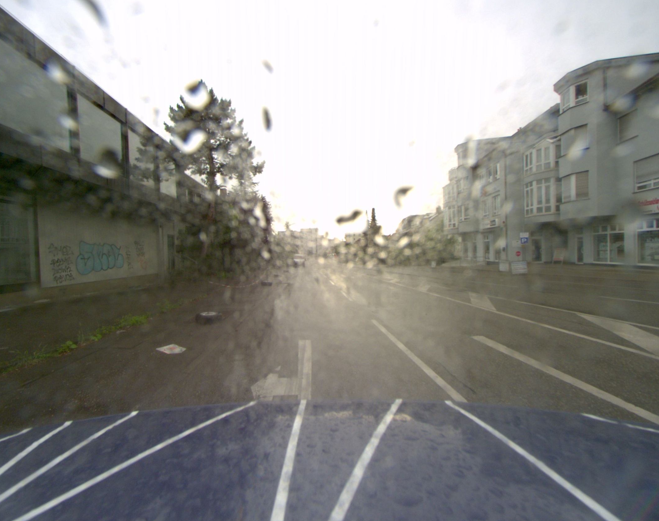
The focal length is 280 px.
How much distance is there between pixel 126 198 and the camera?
10356 millimetres

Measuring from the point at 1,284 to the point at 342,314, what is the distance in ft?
36.4

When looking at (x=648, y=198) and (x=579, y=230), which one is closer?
(x=648, y=198)

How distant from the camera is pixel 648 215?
16178 mm

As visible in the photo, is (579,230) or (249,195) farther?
(249,195)

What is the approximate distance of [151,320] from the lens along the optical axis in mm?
7011

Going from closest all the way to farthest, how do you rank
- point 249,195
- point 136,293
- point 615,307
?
point 615,307
point 136,293
point 249,195

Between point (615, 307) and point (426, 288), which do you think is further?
point (426, 288)

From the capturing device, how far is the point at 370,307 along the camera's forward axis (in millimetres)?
9252

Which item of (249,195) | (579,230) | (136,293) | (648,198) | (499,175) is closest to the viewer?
(136,293)

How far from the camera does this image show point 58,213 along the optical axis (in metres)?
8.70

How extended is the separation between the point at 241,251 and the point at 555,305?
21.8m

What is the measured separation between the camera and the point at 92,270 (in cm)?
1016

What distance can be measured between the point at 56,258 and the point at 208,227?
31.9 ft

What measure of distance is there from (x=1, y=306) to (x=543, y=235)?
99.8 feet

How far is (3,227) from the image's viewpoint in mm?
8339

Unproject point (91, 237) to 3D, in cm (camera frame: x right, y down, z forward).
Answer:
(-933, -90, 1017)

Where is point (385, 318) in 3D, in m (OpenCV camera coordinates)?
(1.45, 1.53, 7.70)

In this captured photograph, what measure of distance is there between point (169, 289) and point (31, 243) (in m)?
6.00

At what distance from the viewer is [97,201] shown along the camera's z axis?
364 inches

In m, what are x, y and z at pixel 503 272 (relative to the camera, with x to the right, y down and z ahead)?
(11.80, 0.81, 20.56)

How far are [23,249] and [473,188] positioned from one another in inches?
1290

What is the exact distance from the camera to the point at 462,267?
26540 mm
